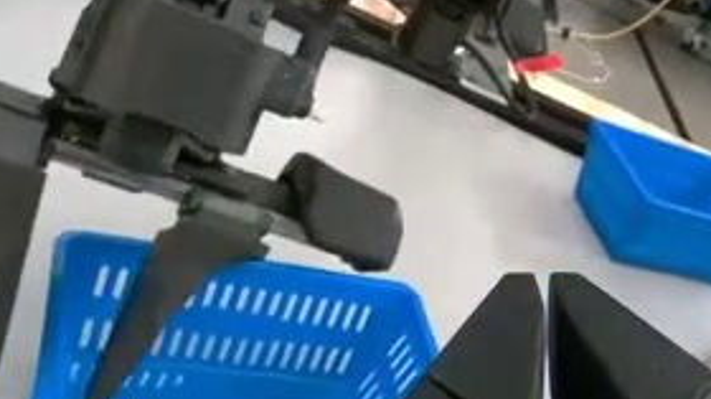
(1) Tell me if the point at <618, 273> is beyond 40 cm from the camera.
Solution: yes
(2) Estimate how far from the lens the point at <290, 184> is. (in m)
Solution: 0.29 m
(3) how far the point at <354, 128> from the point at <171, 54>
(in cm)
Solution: 35 cm
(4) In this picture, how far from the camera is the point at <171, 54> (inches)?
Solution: 10 in
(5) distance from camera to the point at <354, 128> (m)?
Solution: 0.59 m
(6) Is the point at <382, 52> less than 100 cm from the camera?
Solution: yes
